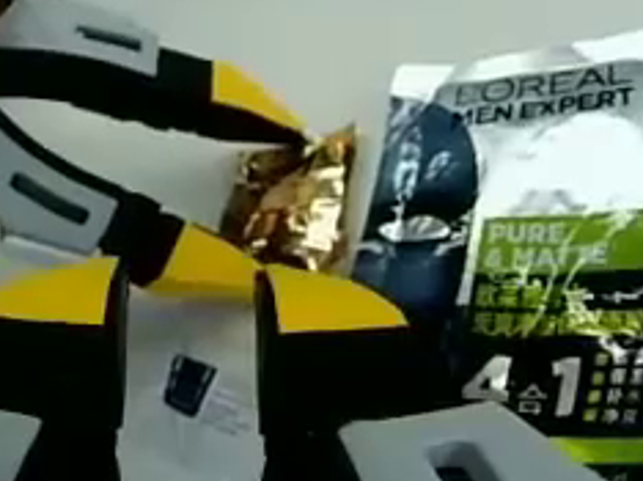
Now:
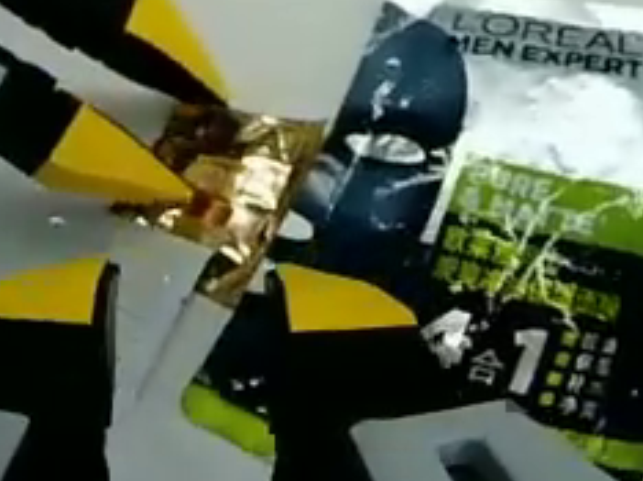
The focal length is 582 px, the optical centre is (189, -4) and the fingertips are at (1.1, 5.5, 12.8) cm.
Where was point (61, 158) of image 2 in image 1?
[173, 271]
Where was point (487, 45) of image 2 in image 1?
[488, 113]
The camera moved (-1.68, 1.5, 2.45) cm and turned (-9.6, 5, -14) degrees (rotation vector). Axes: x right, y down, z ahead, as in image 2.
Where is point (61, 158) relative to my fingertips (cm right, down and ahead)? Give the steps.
Same point in image 1: (173, 271)
Lens distortion: too large to triangulate
Estimated depth ≈ 15.3 cm
Right of the camera ≈ -3.5 cm
Down from the camera ≈ 4.5 cm
Offset = (right, down, depth) − fingertips = (-3.5, 4.5, 15.3) − (1.1, 5.5, 12.8) = (-4.6, -1.0, 2.5) cm
Is that point where the fingertips would close? no
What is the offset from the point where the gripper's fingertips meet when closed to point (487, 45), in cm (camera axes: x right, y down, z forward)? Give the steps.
Same point in image 1: (488, 113)
Lens distortion: noticeable, but triangulation still works here
Corrected for the turn = (488, 113) rotated by (9.6, -5, 14) degrees = (397, 70)
Shift in x = 397 − 487 = -90 px
Pixels from centre = 397 − 189 = 208 px
Depth = (focal length × move right − pixels from centre × move ahead) ÷ shift = (582 × (-1.68) − 208 × 2.45) ÷ (-90) = (-977.76 − 509.6) ÷ (-90) = -1487.36 ÷ (-90) = 16.5 cm
Right of the camera ≈ 9.3 cm
Down from the camera ≈ 1.6 cm
Offset = (right, down, depth) − fingertips = (9.3, 1.6, 16.5) − (1.1, 5.5, 12.8) = (8.2, -3.9, 3.7) cm
Is that point where the fingertips would close? no
